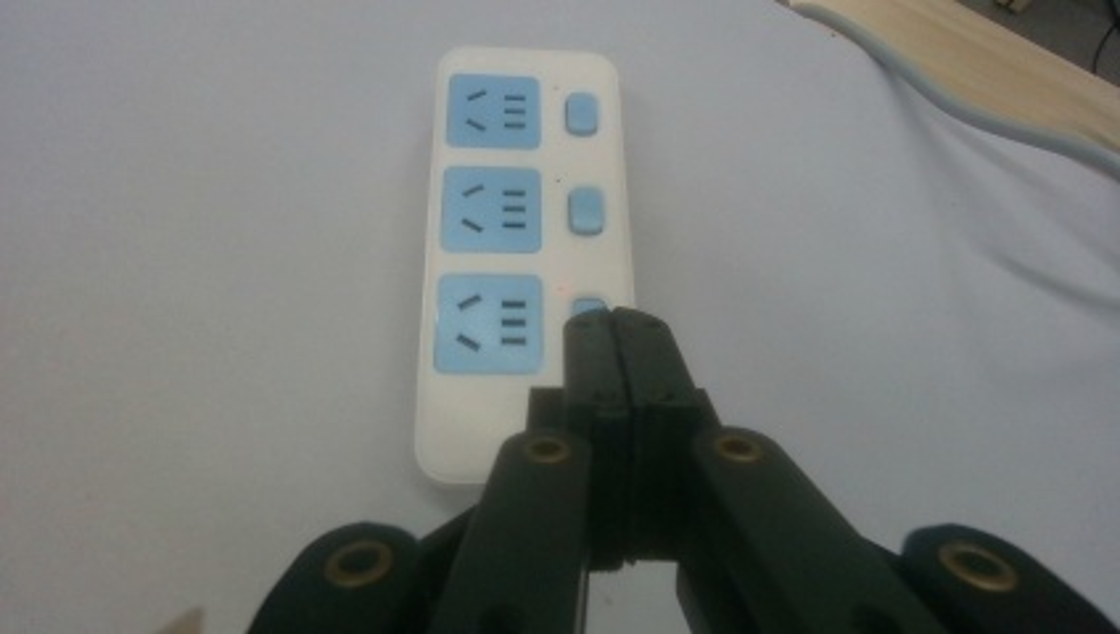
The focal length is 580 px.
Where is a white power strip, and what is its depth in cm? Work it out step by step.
Location: (526, 265)
Endpoints: (427, 262), (633, 275)
Span in pixels = √((633 − 427)² + (275 − 262)²) = 206 px
Physical span ≈ 6.9 cm
Depth = focal length × physical span / span in pixels = 580 × 6.9 / 206 = 19.4 cm
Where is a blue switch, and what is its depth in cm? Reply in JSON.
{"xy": [585, 199], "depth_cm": 20.2}
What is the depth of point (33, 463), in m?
0.184
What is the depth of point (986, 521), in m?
0.209
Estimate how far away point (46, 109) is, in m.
0.228
